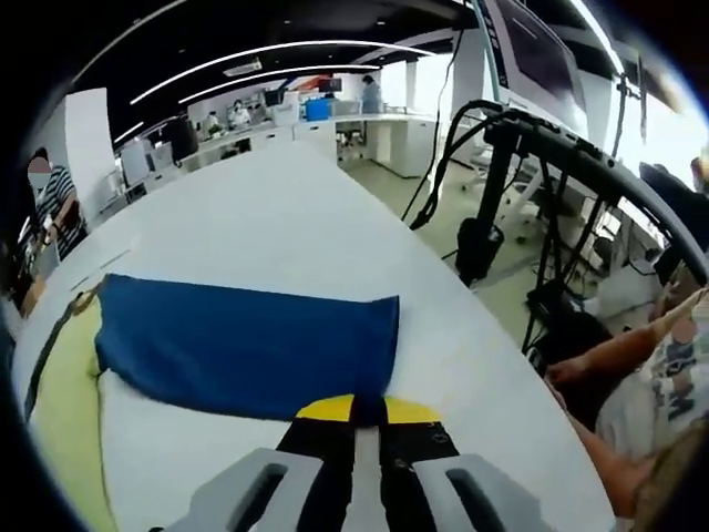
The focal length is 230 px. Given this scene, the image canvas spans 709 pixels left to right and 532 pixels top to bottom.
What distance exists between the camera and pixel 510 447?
88mm

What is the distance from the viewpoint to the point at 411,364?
4.99 inches

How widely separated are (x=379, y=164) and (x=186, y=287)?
130.36 inches

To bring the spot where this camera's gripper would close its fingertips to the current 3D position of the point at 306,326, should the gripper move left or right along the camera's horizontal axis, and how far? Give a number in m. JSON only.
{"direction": "left", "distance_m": 0.048}

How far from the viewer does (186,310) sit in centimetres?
15.4

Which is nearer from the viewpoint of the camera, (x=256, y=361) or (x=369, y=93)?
(x=256, y=361)

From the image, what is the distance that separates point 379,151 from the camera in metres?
2.80

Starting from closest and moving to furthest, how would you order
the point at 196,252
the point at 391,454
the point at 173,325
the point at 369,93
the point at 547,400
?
the point at 391,454 < the point at 547,400 < the point at 173,325 < the point at 196,252 < the point at 369,93

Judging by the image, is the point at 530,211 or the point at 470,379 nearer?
the point at 470,379

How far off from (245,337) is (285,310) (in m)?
0.03

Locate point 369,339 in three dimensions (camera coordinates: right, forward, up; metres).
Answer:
(0.004, 0.139, -0.032)

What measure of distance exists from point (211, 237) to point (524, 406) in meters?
0.35

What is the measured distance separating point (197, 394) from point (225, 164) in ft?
2.68

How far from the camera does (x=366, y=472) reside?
8.7cm

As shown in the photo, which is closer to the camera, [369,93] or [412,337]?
[412,337]

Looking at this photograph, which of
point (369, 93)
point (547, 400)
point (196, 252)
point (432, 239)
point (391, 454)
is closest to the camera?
point (391, 454)

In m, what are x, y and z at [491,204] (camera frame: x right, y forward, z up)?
(0.225, 0.351, 0.145)

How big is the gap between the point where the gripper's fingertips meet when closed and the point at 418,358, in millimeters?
25

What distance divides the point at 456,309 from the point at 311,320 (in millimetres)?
98

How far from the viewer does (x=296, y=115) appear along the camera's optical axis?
166.1cm

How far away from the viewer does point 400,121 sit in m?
2.14

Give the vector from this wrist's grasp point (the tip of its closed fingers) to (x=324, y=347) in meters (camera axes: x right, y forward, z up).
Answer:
(-0.034, 0.008, 0.019)

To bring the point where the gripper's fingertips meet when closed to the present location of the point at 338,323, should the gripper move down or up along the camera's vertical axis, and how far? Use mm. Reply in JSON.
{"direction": "up", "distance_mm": 32}

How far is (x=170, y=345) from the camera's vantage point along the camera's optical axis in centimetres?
12.9

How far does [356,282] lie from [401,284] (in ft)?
0.11

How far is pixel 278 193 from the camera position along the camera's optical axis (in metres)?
0.33

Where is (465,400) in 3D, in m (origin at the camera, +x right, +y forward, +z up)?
(0.057, 0.110, -0.063)
